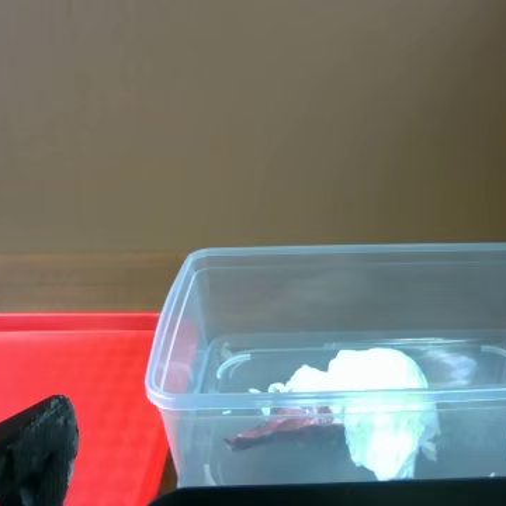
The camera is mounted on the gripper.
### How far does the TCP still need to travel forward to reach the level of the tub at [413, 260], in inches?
11.4in

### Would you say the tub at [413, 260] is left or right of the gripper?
right

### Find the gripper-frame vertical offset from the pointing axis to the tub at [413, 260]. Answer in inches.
4.0in down

